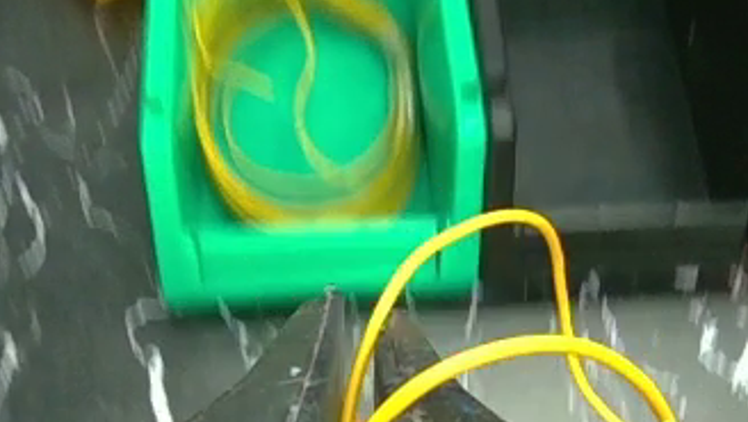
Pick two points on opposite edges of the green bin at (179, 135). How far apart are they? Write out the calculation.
Physical size ≈ 12.4 cm
Opposite edges: (139, 80), (480, 54)
Size in pixels = √((480 - 139)² + (80 - 54)²) = 342 px
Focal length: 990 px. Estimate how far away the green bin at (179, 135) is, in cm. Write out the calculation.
Distance = focal length × physical size / size in pixels = 990 × 12.4 / 342 = 35.9 cm
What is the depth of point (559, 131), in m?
0.438
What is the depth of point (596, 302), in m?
0.409
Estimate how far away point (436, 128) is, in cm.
39.6
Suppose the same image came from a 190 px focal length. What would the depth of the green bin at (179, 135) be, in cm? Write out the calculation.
Distance = focal length × physical size / size in pixels = 190 × 12.4 / 342 = 6.9 cm
